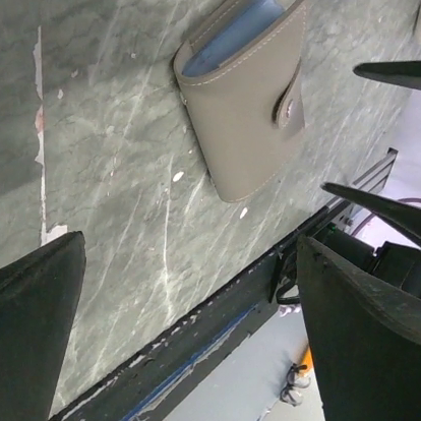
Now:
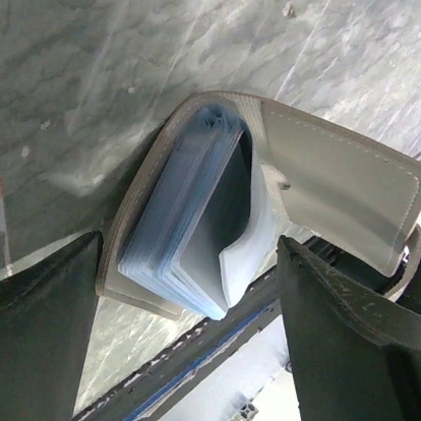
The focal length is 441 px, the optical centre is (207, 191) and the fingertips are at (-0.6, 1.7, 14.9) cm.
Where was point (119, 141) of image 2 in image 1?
[125, 99]
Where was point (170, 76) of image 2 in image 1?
[160, 49]
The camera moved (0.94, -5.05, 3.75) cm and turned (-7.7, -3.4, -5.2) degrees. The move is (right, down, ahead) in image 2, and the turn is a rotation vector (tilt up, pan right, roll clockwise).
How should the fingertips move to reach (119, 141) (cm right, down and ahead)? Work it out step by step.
Same point in image 1: (125, 99)
Lens distortion: small
Without the rotation = (125, 99) rotated by (7.7, 3.4, 5.2) degrees = (161, 30)
Disparity in y = 30 − 141 = -111 px
Pixels from centre = 30 − 191 = -161 px
Depth = (focal length × move down − pixels from centre × move ahead) / disparity = (441 × (-5.05) − (-161) × 3.75) / (-111) = (-2227.05 − (-603.75)) / (-111) = -1623.3 / (-111) = 14.6 cm
Right of the camera = (x − centre x) × depth / focal length = (119 − 207) × 14.6 / 441 = -2.9 cm
Down from the camera = (y − centre y) × depth / focal length = (141 − 191) × 14.6 / 441 = -1.7 cm
From the fingertips = (right, down, depth) − fingertips = (-2.9, -1.7, 14.6) − (-0.6, 1.7, 14.9) = (-2.3, -3.4, -0.3) cm
If I closed now, would that point be between the fingertips? no
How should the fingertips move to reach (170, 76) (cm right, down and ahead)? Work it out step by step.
Same point in image 1: (160, 49)
Lens distortion: small
Without the rotation = (160, 49) rotated by (7.7, 3.4, 5.2) degrees = (201, -22)
Disparity in y = -22 − 76 = -98 px
Pixels from centre = -22 − 191 = -213 px
Depth = (focal length × move down − pixels from centre × move ahead) / disparity = (441 × (-5.05) − (-213) × 3.75) / (-98) = (-2227.05 − (-798.75)) / (-98) = -1428.3 / (-98) = 14.6 cm
Right of the camera = (x − centre x) × depth / focal length = (170 − 207) × 14.6 / 441 = -1.2 cm
Down from the camera = (y − centre y) × depth / focal length = (76 − 191) × 14.6 / 441 = -3.8 cm
From the fingertips = (right, down, depth) − fingertips = (-1.2, -3.8, 14.6) − (-0.6, 1.7, 14.9) = (-0.6, -5.5, -0.3) cm
If I closed now, would that point be between the fingertips? no
